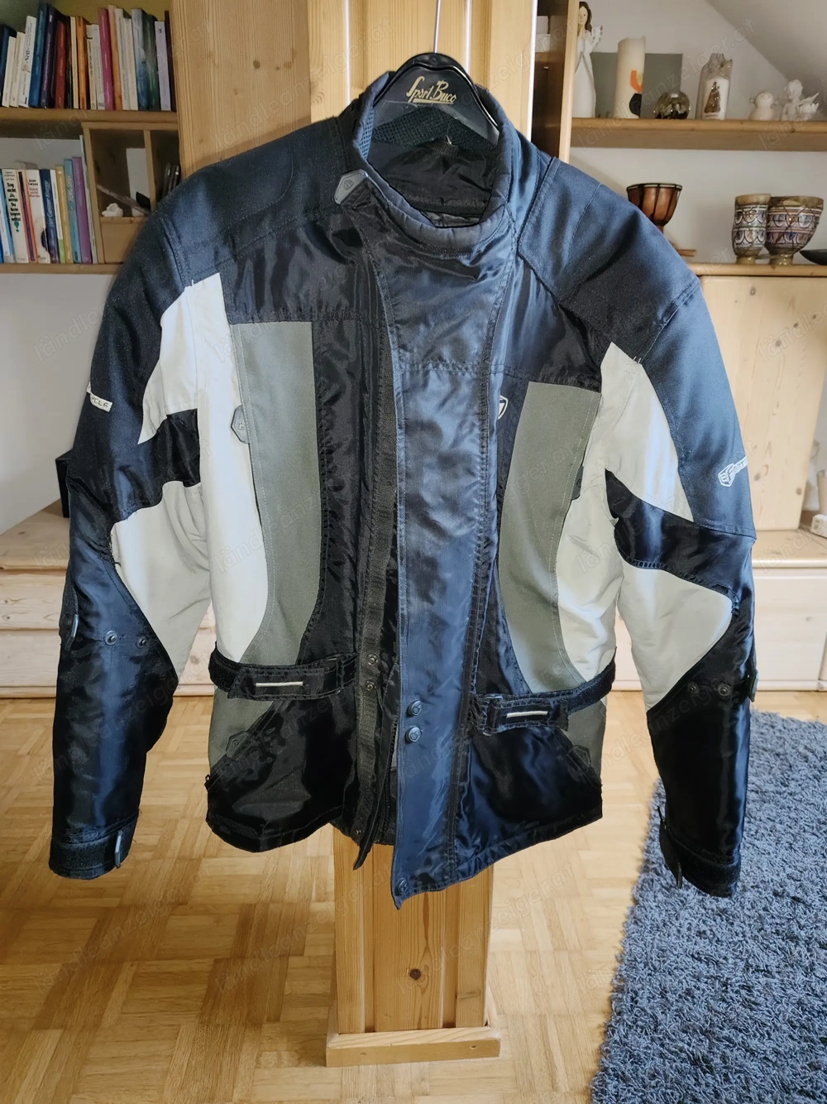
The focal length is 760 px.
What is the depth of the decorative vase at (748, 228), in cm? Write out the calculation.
Opposite edges: (753, 194), (745, 264)
True span ≈ 20.3 cm
Span in the image = sqrt((753 - 745)^2 + (264 - 194)^2) = 70 px
Depth = focal length * true span / span in the image = 760 * 20.3 / 70 = 220.4 cm
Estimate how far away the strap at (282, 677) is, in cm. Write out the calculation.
Opposite edges: (209, 672), (353, 678)
True span ≈ 15.4 cm
Span in the image = sqrt((353 - 209)^2 + (678 - 672)^2) = 144 px
Depth = focal length * true span / span in the image = 760 * 15.4 / 144 = 81.3 cm
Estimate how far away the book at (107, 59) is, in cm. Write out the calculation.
Opposite edges: (103, 8), (110, 110)
True span ≈ 26.2 cm
Span in the image = sqrt((110 - 103)^2 + (110 - 8)^2) = 102 px
Depth = focal length * true span / span in the image = 760 * 26.2 / 102 = 195.2 cm
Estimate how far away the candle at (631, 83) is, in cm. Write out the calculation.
Opposite edges: (632, 38), (626, 119)
True span ≈ 21.3 cm
Span in the image = sqrt((632 - 626)^2 + (119 - 38)^2) = 81 px
Depth = focal length * true span / span in the image = 760 * 21.3 / 81 = 199.9 cm
